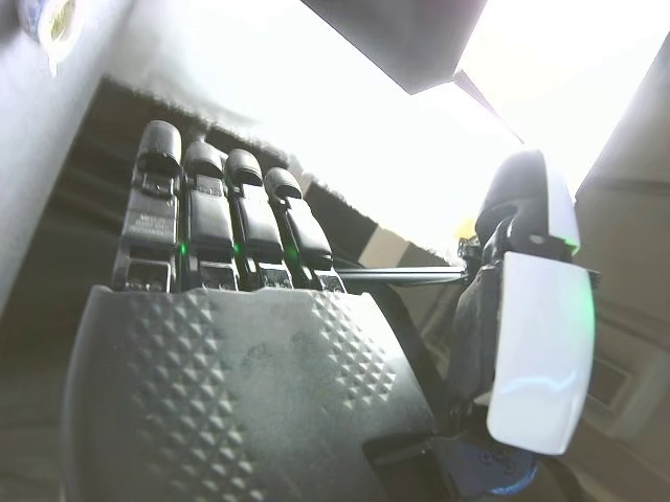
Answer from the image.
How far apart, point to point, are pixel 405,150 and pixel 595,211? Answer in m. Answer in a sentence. Taking depth into account, pixel 405,150 and pixel 595,211 are 1.65 m apart.
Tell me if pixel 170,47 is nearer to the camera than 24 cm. no
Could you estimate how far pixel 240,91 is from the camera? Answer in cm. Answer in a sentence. From the viewpoint of this photo, pixel 240,91 is 46 cm away.
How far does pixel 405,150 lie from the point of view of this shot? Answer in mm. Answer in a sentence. From the lens, pixel 405,150 is about 555 mm away.
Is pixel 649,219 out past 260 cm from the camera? no
